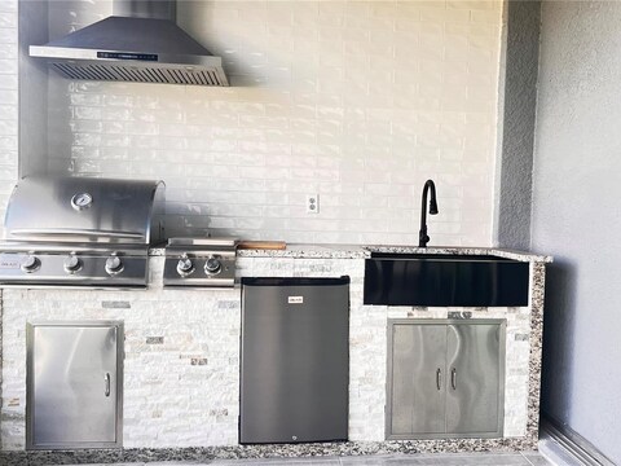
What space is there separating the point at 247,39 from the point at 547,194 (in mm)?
1947

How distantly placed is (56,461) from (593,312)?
8.26ft

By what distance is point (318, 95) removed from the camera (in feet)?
9.82

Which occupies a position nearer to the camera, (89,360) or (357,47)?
(89,360)

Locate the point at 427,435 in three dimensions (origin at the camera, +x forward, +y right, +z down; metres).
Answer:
(2.35, 0.56, 0.97)

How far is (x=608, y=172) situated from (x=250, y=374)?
186 cm

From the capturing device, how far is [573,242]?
2403mm

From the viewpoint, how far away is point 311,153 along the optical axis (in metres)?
3.01

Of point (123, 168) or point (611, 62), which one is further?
point (123, 168)

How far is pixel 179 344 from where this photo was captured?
231cm

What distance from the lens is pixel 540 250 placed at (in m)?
2.78

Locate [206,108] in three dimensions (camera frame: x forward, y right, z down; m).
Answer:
(2.97, -0.60, -0.73)

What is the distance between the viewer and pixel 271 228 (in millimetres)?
3003

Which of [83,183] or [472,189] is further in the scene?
[472,189]

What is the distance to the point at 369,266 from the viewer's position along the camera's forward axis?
7.70 feet

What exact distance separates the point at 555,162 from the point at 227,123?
1876 millimetres

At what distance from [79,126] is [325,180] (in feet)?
4.69

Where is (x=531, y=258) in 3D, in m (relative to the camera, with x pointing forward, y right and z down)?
(2.33, 1.07, 0.12)

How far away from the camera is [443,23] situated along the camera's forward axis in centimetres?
299

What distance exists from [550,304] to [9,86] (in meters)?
2.99

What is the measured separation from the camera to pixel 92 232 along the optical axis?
231cm
